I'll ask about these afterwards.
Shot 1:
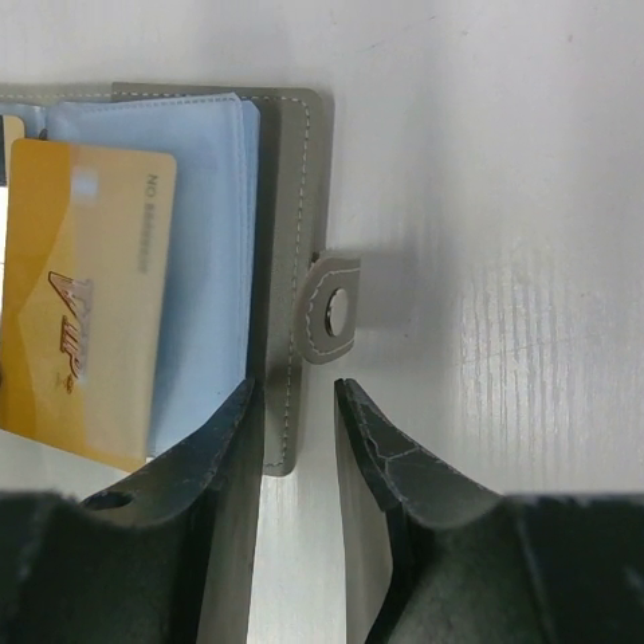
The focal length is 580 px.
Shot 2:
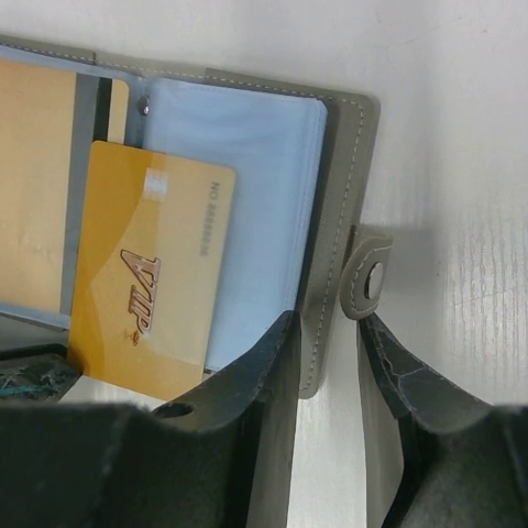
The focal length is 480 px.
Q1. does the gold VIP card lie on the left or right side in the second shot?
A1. Left

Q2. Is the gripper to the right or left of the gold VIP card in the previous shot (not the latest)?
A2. Right

